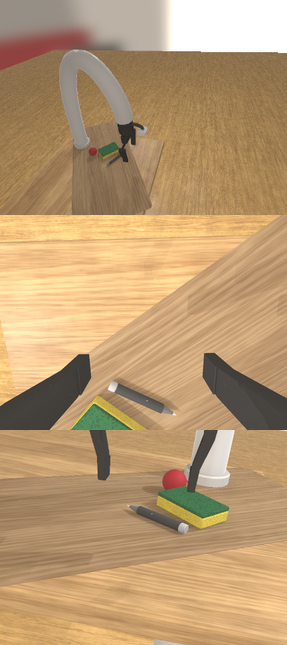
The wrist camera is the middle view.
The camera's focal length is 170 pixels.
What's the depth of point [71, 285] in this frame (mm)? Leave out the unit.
227
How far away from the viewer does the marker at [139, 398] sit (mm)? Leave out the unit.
247
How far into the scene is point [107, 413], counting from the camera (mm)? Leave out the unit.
245
